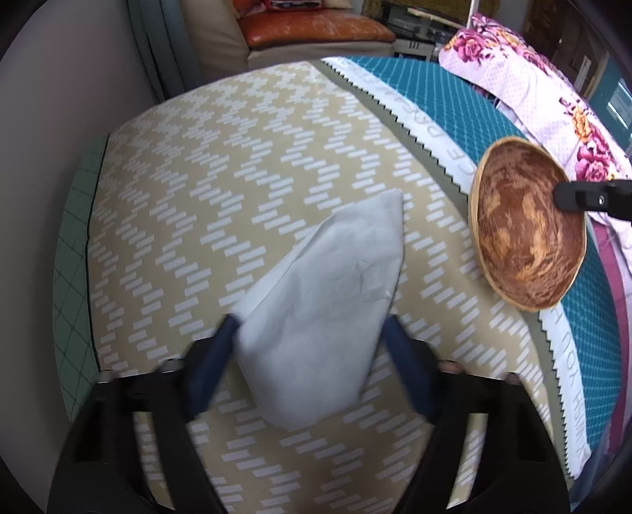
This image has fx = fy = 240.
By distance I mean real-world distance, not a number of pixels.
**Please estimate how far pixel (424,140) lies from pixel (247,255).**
178 mm.

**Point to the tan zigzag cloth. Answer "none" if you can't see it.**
(197,178)

